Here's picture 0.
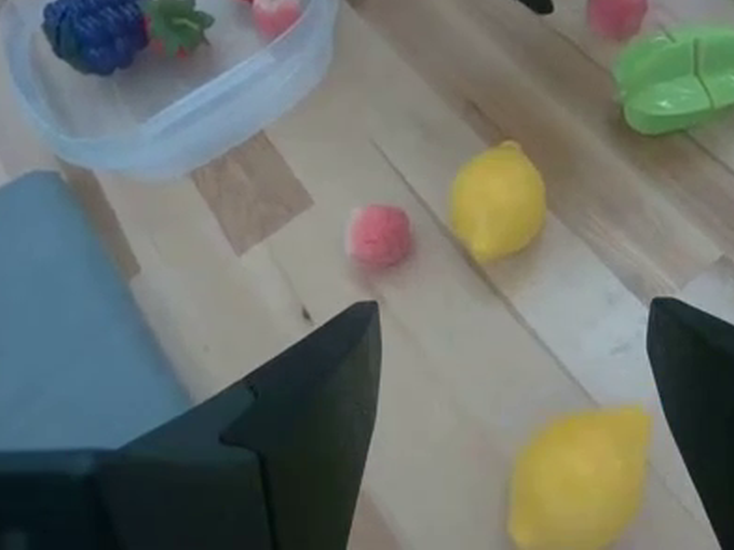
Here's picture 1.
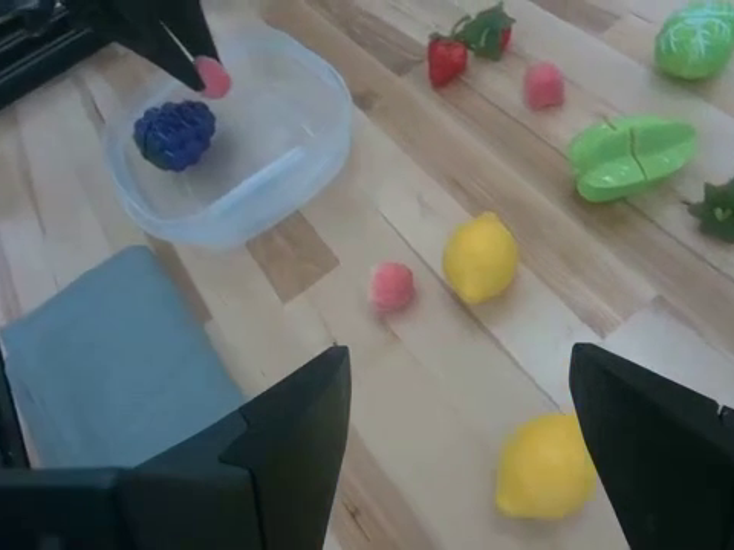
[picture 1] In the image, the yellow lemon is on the right.
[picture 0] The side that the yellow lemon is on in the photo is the right.
